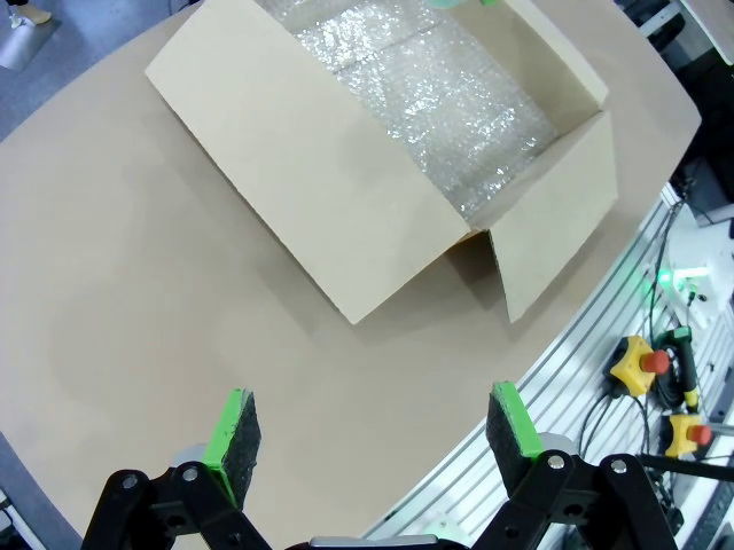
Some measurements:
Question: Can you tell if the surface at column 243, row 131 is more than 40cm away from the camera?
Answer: No.

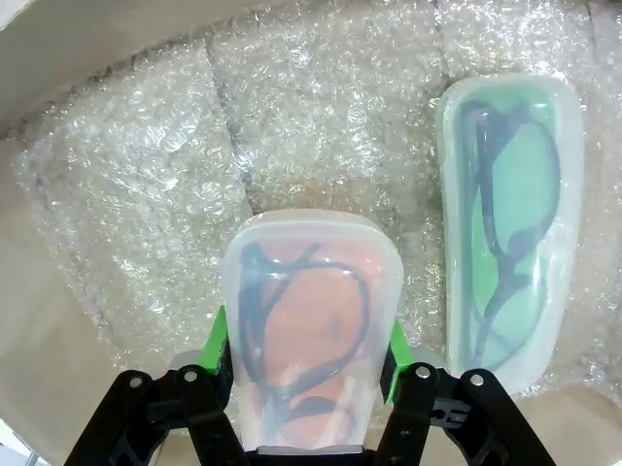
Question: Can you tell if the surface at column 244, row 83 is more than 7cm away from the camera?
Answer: Yes.

